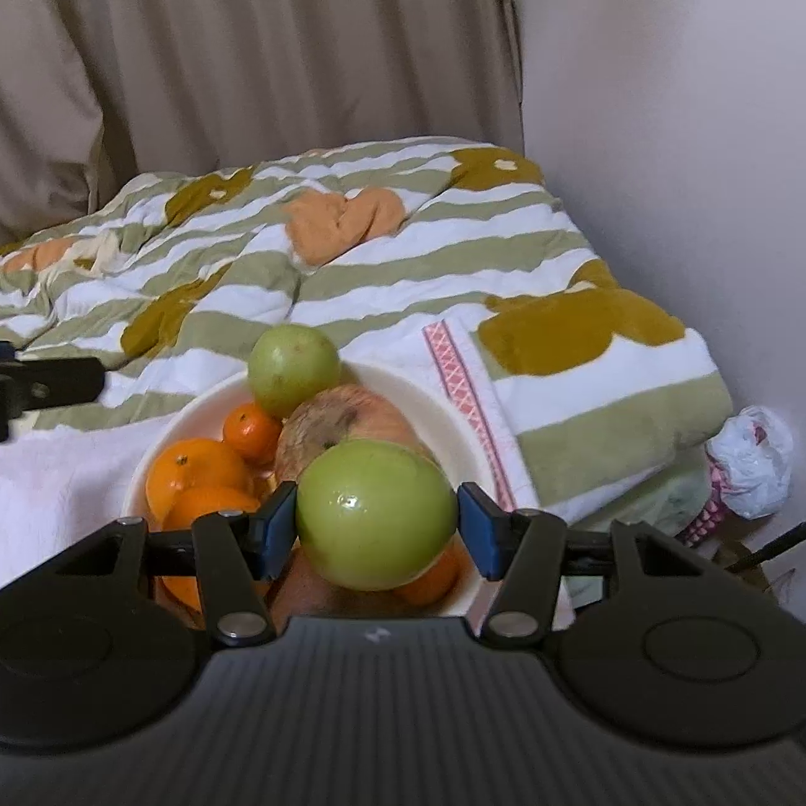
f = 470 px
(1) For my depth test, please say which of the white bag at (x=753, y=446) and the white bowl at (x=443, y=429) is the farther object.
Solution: the white bag
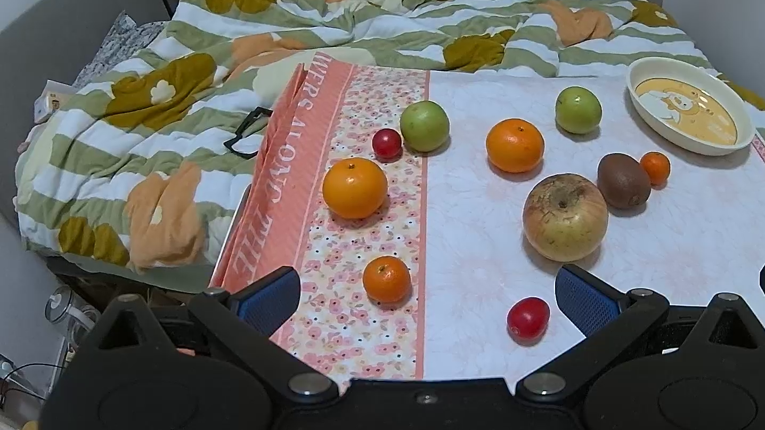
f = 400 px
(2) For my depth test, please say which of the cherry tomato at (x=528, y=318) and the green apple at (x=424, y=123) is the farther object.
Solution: the green apple
